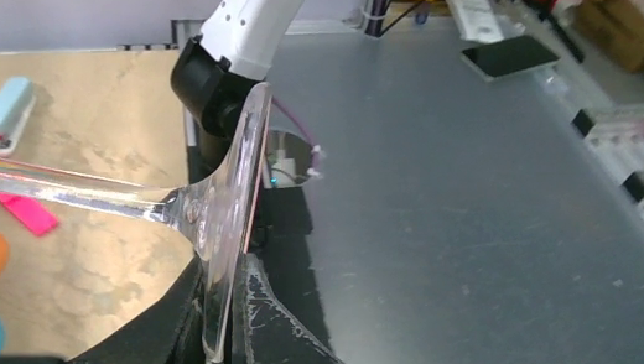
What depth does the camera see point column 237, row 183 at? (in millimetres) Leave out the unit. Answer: 123
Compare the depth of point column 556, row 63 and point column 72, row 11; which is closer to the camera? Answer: point column 72, row 11
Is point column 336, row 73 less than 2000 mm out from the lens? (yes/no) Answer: Yes
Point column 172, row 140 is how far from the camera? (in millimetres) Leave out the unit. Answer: 625
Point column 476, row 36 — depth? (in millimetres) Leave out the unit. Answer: 835
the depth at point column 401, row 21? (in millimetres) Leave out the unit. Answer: 863
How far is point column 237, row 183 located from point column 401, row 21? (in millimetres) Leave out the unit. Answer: 796
